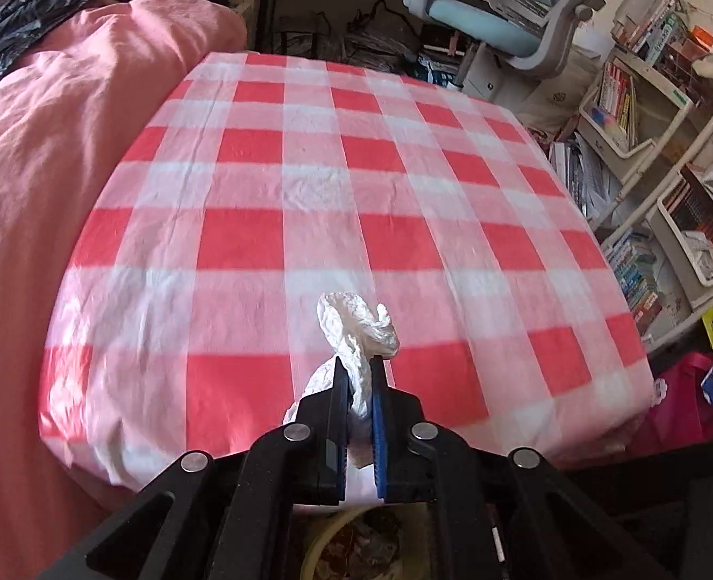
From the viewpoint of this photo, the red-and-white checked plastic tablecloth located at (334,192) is 251 mm away.
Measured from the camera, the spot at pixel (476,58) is 1006 mm away.
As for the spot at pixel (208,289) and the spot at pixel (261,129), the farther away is the spot at pixel (261,129).
